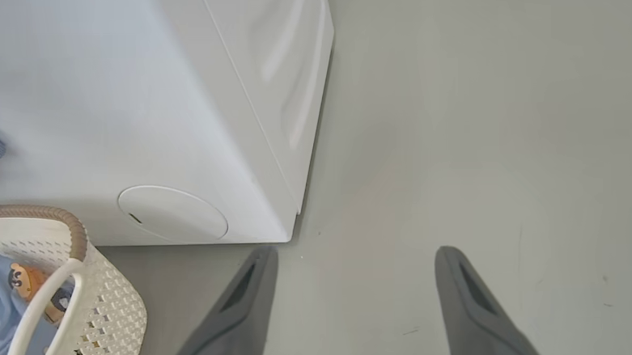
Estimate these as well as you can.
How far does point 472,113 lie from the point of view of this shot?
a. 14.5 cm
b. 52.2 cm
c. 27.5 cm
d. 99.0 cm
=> b
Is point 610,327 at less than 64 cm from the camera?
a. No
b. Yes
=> b
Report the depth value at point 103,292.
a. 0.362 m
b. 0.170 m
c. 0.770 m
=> a
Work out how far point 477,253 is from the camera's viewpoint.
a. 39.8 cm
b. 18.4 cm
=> a
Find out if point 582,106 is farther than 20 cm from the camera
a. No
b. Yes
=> b
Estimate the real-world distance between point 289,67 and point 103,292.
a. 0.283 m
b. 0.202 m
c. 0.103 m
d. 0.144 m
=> a
